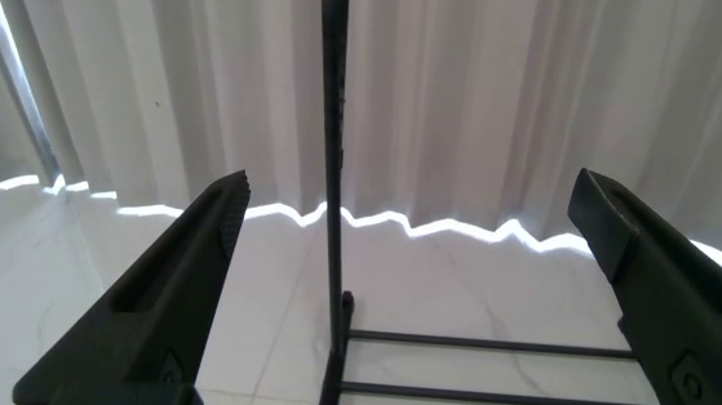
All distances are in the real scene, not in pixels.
<question>how far the spot at pixel 376,44 from the spot at pixel 621,387
Answer in a sentence.</question>
<answer>The distance separating the spot at pixel 376,44 and the spot at pixel 621,387 is roughly 1.026 meters.</answer>
<question>does the spot at pixel 621,387 sit closer to the lens than the spot at pixel 376,44 does</question>
<answer>Yes</answer>
<question>Taking the spot at pixel 479,329 as the reference, how far behind it is the spot at pixel 109,169 in depth? Answer in a sentence.</question>
<answer>With the spot at pixel 479,329 set to zero depth, the spot at pixel 109,169 sits at 0.359 meters.</answer>
<question>How far does the camera sit from the spot at pixel 629,32? Answer in a sentence.</question>
<answer>In camera coordinates, the spot at pixel 629,32 has a depth of 1.036 meters.</answer>
<question>does the spot at pixel 676,75 exceed 0.47 meters in distance from the camera</question>
<answer>Yes</answer>
